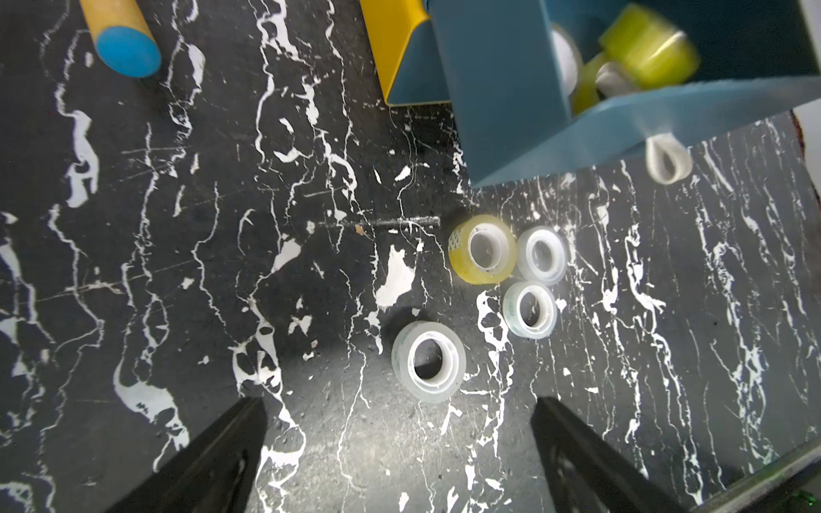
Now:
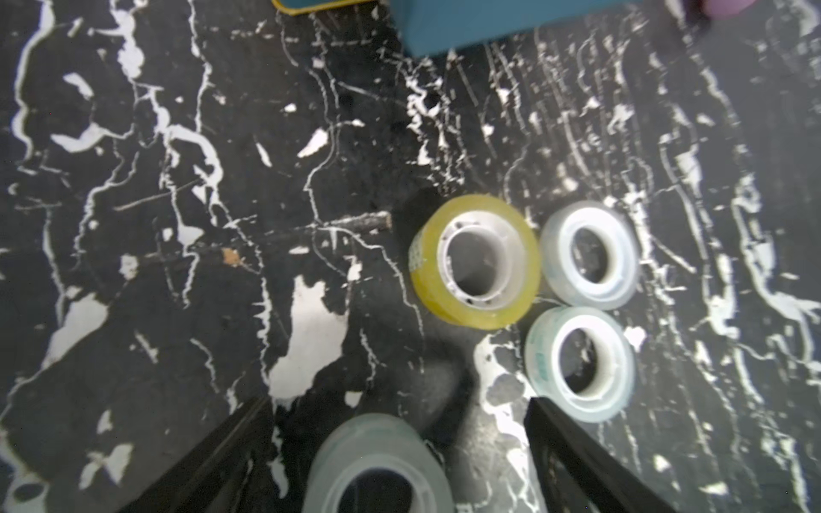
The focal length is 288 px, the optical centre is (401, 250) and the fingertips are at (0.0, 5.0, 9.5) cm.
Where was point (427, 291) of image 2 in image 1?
[460, 260]
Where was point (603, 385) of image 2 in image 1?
[541, 323]
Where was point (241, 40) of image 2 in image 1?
[368, 109]
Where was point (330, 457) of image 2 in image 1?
[407, 335]
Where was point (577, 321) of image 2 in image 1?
[530, 288]
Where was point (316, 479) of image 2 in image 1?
[398, 347]
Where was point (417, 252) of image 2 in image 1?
[457, 240]
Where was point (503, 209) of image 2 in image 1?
[500, 224]
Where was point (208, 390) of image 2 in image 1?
[347, 296]
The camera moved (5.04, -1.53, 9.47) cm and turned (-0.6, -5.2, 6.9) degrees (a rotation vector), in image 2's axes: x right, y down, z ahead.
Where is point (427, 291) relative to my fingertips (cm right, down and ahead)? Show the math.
In image 1: (460, 260)
Lens distortion: small
Corrected for the turn = (460, 260) rotated by (0.6, 5.2, -6.9) degrees = (488, 248)
Disparity in x = 488 − 427 = 61 px
Pixels from centre = 488 − 401 = 87 px
Depth = (focal length × move right − pixels from centre × move ahead) ÷ disparity = (288 × 5.04 − 87 × 9.47) ÷ 61 = (1451.52 − 823.89) ÷ 61 = 627.63 ÷ 61 = 10.3 cm
Right of the camera = (x − centre x) × depth ÷ focal length = (427 − 401) × 10.3 ÷ 288 = 0.9 cm
Down from the camera = (y − centre y) × depth ÷ focal length = (291 − 250) × 10.3 ÷ 288 = 1.5 cm
Offset = (right, down, depth) − fingertips = (0.9, 1.5, 10.3) − (0.0, 5.0, 9.5) = (0.9, -3.5, 0.8) cm
Between the fingers? no
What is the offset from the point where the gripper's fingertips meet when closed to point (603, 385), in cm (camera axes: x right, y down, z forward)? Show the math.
In image 1: (541, 323)
Lens distortion: small
Corrected for the turn = (541, 323) rotated by (0.6, 5.2, -6.9) degrees = (583, 304)
Disparity in y = 304 − 385 = -81 px
Pixels from centre = 304 − 250 = 54 px
Depth = (focal length × move down − pixels from centre × move ahead) ÷ disparity = (288 × (-1.53) − 54 × 9.47) ÷ (-81) = (-440.64 − 511.38) ÷ (-81) = -952.02 ÷ (-81) = 11.8 cm
Right of the camera ≈ 8.3 cm
Down from the camera ≈ 5.2 cm
Offset = (right, down, depth) − fingertips = (8.3, 5.2, 11.8) − (0.0, 5.0, 9.5) = (8.3, 0.2, 2.3) cm
Between the fingers? no
